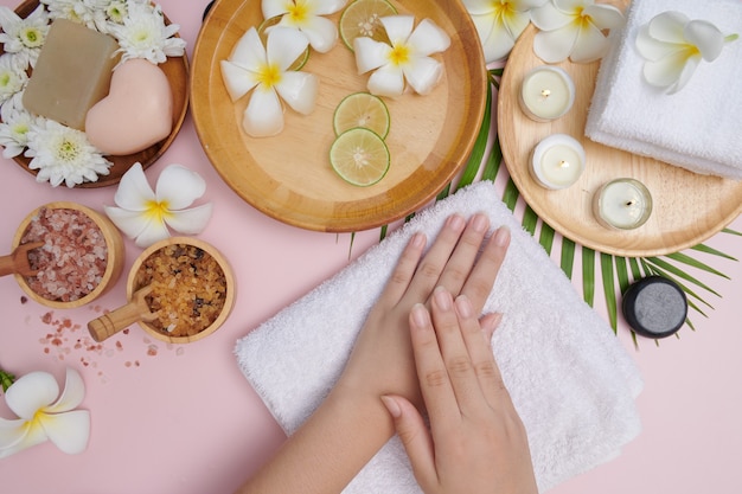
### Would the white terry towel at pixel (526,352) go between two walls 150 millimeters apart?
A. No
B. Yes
A

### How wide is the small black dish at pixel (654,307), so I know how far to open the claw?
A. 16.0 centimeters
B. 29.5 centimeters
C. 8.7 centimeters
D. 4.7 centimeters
D

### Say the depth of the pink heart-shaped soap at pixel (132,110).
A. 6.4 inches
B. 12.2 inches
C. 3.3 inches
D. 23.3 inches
D

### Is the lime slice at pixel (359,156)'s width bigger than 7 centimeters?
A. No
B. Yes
A

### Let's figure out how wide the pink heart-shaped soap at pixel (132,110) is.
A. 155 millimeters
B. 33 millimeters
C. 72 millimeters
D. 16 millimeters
C

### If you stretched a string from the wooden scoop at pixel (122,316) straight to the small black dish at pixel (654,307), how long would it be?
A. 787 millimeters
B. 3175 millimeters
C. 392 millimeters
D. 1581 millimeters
C

